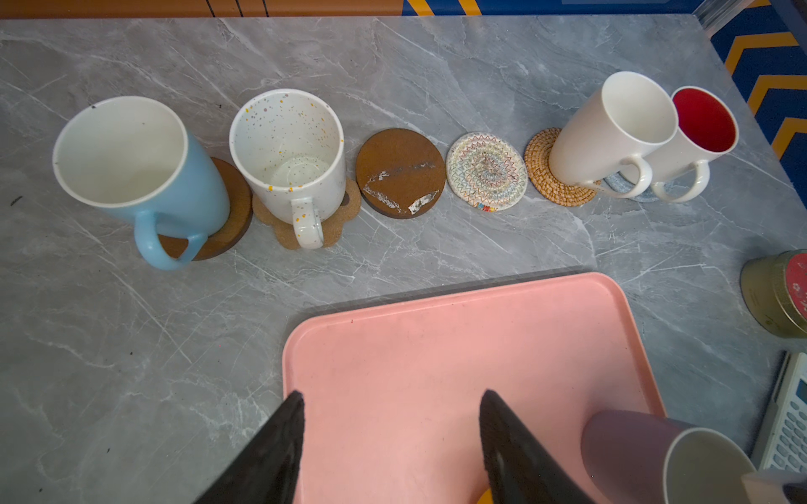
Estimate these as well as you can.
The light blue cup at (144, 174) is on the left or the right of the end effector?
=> Left.
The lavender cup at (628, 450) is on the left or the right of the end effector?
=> Right.
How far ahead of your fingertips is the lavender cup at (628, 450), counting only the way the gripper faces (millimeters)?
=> 79 millimeters.
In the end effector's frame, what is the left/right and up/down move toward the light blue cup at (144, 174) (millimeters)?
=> Left: 224 millimeters, up: 27 millimeters.
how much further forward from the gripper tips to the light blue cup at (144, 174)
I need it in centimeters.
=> 20.0 centimeters.
